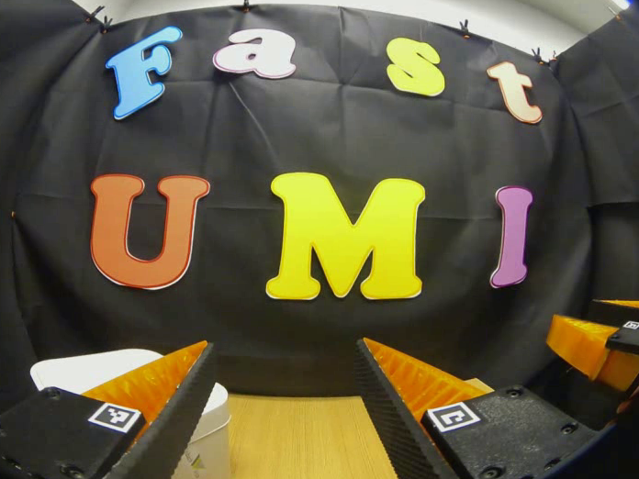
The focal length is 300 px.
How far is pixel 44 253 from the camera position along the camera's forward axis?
0.51 metres

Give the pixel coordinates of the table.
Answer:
(295, 455)

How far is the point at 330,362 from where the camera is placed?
625 millimetres

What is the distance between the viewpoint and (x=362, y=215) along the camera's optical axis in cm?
62.9

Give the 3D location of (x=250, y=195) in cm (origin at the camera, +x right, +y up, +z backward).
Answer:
(-14.8, 10.6, -60.8)

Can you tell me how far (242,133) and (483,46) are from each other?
919mm

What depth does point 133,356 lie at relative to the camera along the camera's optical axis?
0.33 meters

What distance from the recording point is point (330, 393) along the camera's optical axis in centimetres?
65.2

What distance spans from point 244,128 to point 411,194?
16.77 inches

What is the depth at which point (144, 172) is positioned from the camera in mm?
585

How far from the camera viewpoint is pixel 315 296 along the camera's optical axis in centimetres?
61.1

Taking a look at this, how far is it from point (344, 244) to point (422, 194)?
0.23m

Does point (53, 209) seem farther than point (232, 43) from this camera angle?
No

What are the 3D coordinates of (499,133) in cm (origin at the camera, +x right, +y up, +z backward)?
(53.4, 33.6, -68.6)

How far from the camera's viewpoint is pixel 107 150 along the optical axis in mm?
574

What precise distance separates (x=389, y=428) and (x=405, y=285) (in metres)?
0.57
